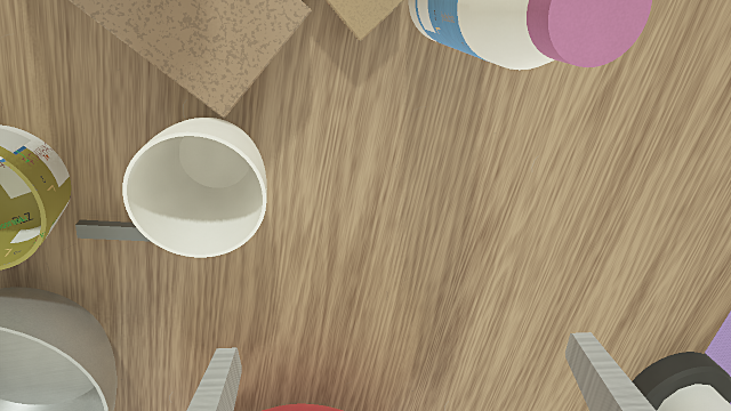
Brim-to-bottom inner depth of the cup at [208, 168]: 6 cm
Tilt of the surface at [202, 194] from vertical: 19 degrees
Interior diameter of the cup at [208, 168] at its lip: 6 cm
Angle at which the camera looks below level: 64 degrees
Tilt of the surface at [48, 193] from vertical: 5 degrees
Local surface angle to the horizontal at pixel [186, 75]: 0 degrees
